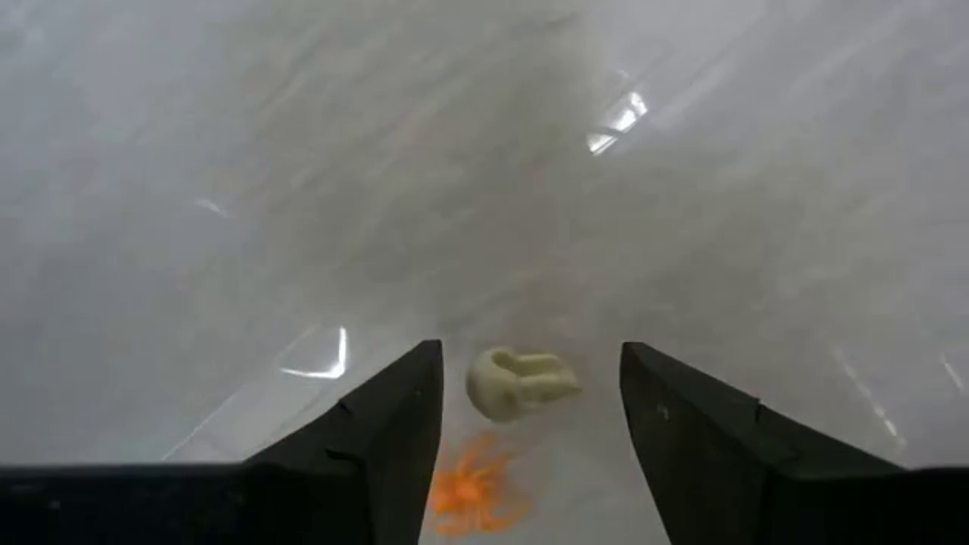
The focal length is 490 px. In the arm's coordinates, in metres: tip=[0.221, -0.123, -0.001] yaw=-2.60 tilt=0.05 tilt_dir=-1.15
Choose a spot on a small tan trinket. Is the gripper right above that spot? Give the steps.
Small tan trinket: pixel (520, 383)
Going straight down, the gripper lands at: (532, 351)
Gap right in the image ~ -0.003 m
Gap up in the image ~ -0.007 m
Image right, in the arm's axes = (cos(yaw), sin(yaw)) = (cos(-2.60), sin(-2.60)) = (-0.857, -0.516)
Image up, in the arm's axes = (-sin(yaw), cos(yaw)) = (0.516, -0.857)
Move = gap right * image right + gap up * image up = -0.003 * (-0.857, -0.516) + (-0.007) * (0.516, -0.857) = (-0.001, 0.008) m
Goal = tip + move = (0.221, -0.123) + (-0.001, 0.008) = (0.220, -0.115) m
Distance to move = sqrt((-0.001)**2 + 0.008**2) = 0.008 m
Lined up (within 0.02 m)? 0.008 < 0.02, so yes
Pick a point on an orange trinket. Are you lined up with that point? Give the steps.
Orange trinket: pixel (473, 488)
Going straight down, the gripper lands at: (532, 351)
Gap right in the image ~ -0.014 m
Gap up in the image ~ -0.041 m
Image right, in the arm's axes = (cos(yaw), sin(yaw)) = (cos(-2.60), sin(-2.60)) = (-0.857, -0.516)
Image up, in the arm's axes = (-sin(yaw), cos(yaw)) = (0.516, -0.857)
Move = gap right * image right + gap up * image up = -0.014 * (-0.857, -0.516) + (-0.041) * (0.516, -0.857) = (-0.009, 0.042) m
Goal = tip + move = (0.221, -0.123) + (-0.009, 0.042) = (0.212, -0.081) m
Distance to move = sqrt((-0.009)**2 + 0.042**2) = 0.043 m
Lined up (within 0.02 m)? 0.043 >= 0.02, so no
